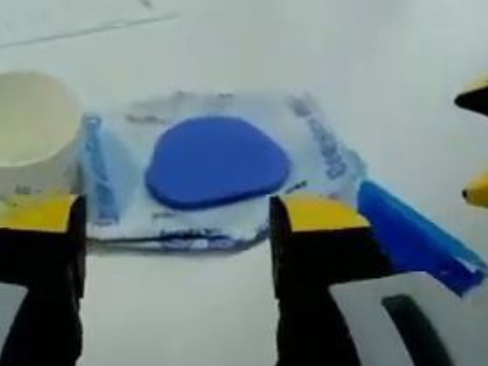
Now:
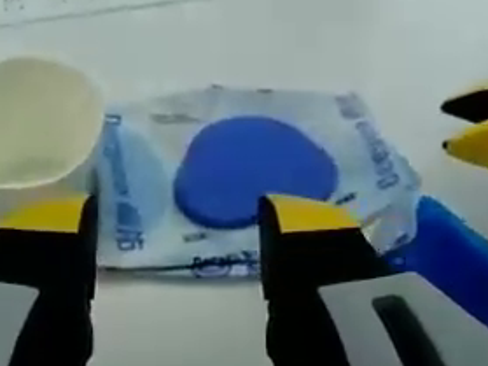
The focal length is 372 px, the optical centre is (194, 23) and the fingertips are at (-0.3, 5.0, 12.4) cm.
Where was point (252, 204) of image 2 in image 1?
[212, 188]
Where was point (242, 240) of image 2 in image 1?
[203, 219]
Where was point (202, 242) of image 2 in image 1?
[167, 219]
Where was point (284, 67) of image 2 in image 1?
[246, 72]
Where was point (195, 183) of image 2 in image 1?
[163, 172]
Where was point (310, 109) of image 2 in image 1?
[266, 109]
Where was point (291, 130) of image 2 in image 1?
[248, 127]
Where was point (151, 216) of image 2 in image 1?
[125, 198]
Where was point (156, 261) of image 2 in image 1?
[129, 234]
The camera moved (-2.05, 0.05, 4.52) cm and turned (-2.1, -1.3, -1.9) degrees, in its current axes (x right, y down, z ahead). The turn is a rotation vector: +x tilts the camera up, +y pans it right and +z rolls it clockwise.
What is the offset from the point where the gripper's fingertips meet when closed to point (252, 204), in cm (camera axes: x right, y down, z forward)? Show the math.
Match in image 1: (212, 188)
Lens distortion: too large to triangulate
Depth ≈ 19.4 cm
Right of the camera ≈ 3.3 cm
Down from the camera ≈ 10.4 cm
Offset = (right, down, depth) - fingertips = (3.3, 10.4, 19.4) - (-0.3, 5.0, 12.4) = (3.6, 5.4, 7.0) cm
Between the fingers? no
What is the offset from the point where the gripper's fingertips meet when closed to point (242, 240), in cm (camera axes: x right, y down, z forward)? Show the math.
Match in image 1: (203, 219)
Lens distortion: too large to triangulate
Depth ≈ 18.0 cm
Right of the camera ≈ 2.6 cm
Down from the camera ≈ 12.0 cm
Offset = (right, down, depth) - fingertips = (2.6, 12.0, 18.0) - (-0.3, 5.0, 12.4) = (2.9, 7.0, 5.6) cm
Between the fingers? no
